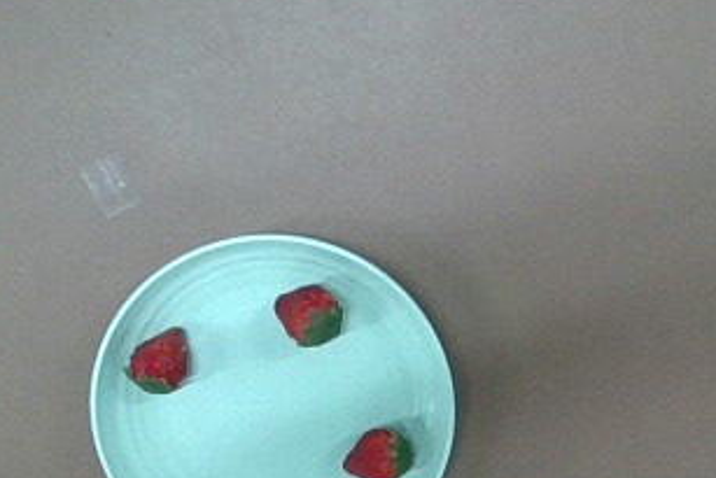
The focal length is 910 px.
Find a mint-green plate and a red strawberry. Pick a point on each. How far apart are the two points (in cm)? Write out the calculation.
Mint-green plate: at (225, 465), depth ≈ 51.7 cm
Red strawberry: at (311, 313), depth ≈ 47.6 cm
Difference in the image plane ≈ 10.0 cm
Depth difference = 51.7 − 47.6 = 4.1 cm
Straight-line distance = √(difference in the image plane² + depth difference²) = √(10.0² + 4.1²) = 10.8 cm
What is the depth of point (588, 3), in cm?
46.9
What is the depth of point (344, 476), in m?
0.520
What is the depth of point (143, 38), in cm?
46.8
